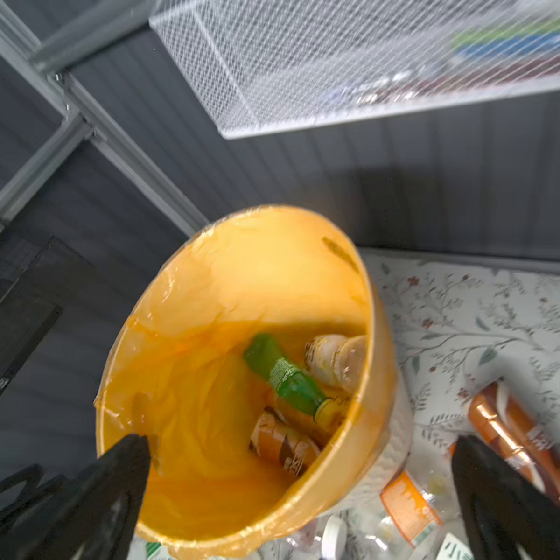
Along the gripper's pointing direction, the green bottle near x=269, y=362 lies ahead of the fingertips by 27 centimeters.
The side-to-side move that centers the gripper on the green bottle is 4 centimeters to the left.
